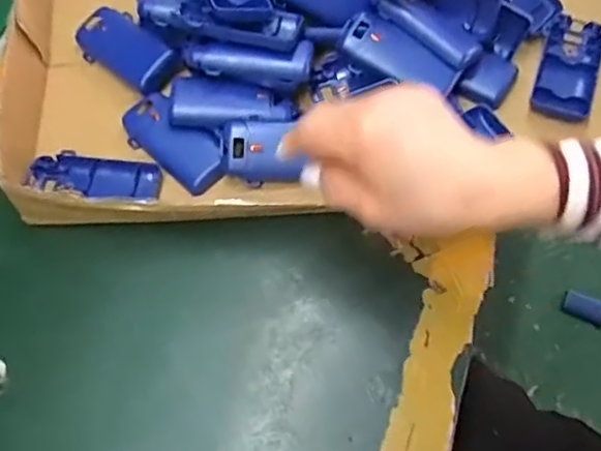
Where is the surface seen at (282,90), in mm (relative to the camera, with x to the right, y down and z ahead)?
(-13, -100, 450)

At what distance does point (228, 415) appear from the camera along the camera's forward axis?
1.278 feet

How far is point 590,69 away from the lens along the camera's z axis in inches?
18.93

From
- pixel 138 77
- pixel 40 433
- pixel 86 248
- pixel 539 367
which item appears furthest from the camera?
pixel 539 367

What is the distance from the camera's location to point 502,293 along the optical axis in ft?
3.918

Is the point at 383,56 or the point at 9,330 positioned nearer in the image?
the point at 9,330

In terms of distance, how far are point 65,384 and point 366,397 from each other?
0.652 feet

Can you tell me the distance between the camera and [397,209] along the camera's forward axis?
0.301 m

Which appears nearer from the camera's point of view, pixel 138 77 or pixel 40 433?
pixel 40 433

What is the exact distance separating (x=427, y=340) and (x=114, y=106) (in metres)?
0.304

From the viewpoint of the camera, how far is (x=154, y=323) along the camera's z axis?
0.416 meters

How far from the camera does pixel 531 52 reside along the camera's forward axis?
0.507m

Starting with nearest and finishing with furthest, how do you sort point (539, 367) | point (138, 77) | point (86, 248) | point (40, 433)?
point (40, 433) → point (86, 248) → point (138, 77) → point (539, 367)

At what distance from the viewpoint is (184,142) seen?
45.4 cm

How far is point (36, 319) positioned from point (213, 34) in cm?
23.7

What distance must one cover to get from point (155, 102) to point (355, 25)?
16.5 cm

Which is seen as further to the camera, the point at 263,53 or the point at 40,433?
the point at 263,53

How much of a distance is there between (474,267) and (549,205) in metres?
0.143

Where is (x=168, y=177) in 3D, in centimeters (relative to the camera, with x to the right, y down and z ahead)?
(-10.0, -3.6, 45.9)

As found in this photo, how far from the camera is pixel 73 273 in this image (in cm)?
42.8

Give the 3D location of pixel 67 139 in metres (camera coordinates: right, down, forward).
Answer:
(-0.179, -0.067, 0.467)

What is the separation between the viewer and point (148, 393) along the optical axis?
0.399 meters

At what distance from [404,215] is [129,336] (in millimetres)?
219
